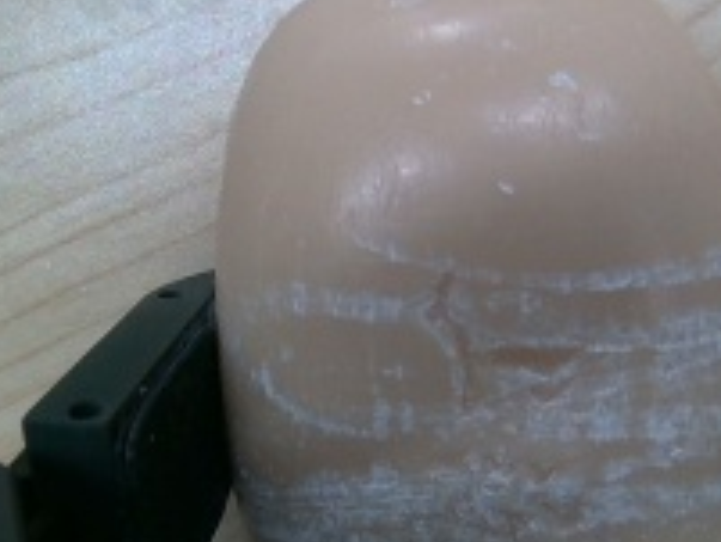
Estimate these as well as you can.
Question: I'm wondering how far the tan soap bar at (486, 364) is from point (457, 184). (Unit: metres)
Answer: Somewhere around 0.015 m.

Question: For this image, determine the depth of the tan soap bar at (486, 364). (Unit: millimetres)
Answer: 65 mm, roughly.

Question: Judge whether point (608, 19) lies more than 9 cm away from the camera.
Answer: No.

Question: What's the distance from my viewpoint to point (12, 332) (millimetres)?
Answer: I'd say 110 mm.

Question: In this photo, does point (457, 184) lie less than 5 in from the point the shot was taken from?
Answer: Yes.

